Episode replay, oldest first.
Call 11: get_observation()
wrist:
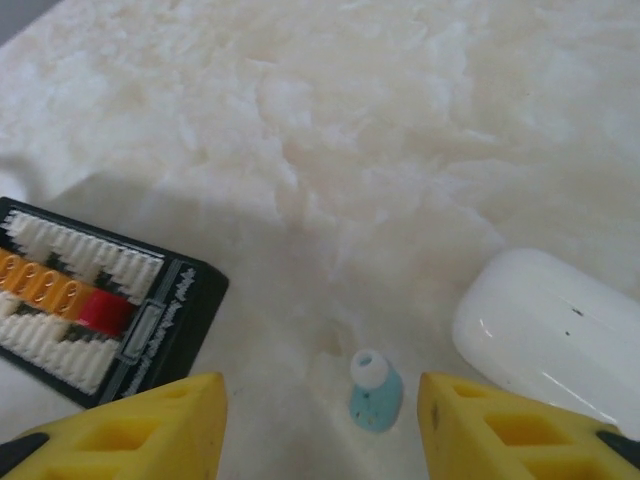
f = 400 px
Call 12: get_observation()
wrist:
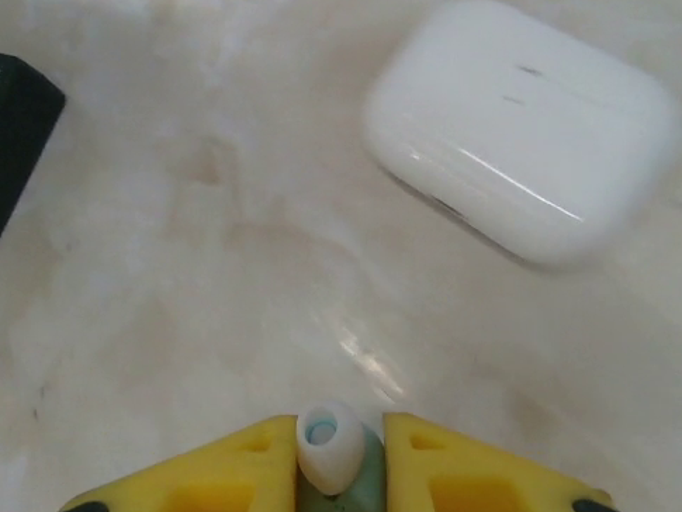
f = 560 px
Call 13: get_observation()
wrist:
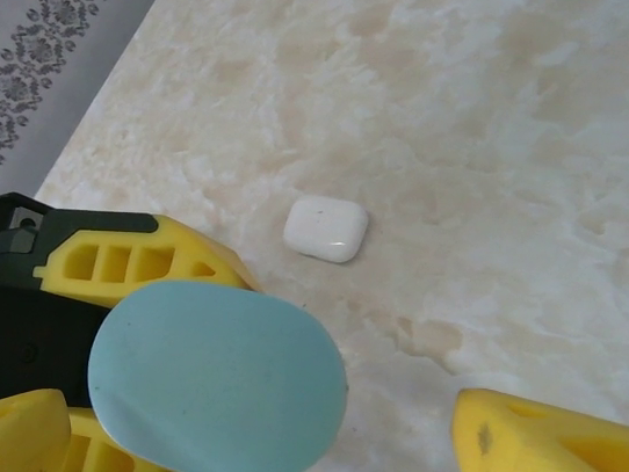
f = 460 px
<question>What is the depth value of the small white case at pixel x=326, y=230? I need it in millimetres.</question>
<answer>The distance between the lens and the small white case at pixel x=326, y=230 is 316 mm.</answer>
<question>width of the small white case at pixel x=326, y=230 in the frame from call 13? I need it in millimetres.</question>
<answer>A grasp on the small white case at pixel x=326, y=230 in the frame from call 13 requires a jaw opening of about 57 mm.</answer>
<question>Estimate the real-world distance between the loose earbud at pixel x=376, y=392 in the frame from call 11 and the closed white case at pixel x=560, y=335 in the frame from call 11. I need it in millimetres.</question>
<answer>The segment joining the loose earbud at pixel x=376, y=392 in the frame from call 11 and the closed white case at pixel x=560, y=335 in the frame from call 11 has a length of 57 mm.</answer>
